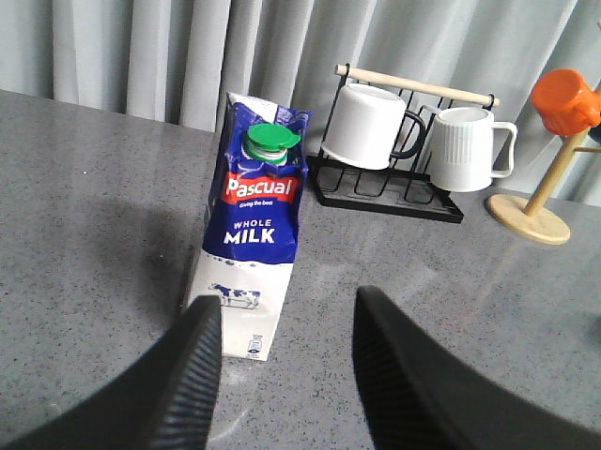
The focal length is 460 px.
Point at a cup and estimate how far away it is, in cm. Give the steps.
Location: (462, 130)
Edge pixels: (467, 191), (477, 108)
Apparent size = √((477 − 467)² + (191 − 108)²) = 84 px
True size ≈ 11.6 cm
Depth = focal length × true size ÷ apparent size = 460 × 11.6 ÷ 84 = 63.5 cm
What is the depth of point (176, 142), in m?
0.690
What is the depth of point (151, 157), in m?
0.633
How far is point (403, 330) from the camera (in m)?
0.093
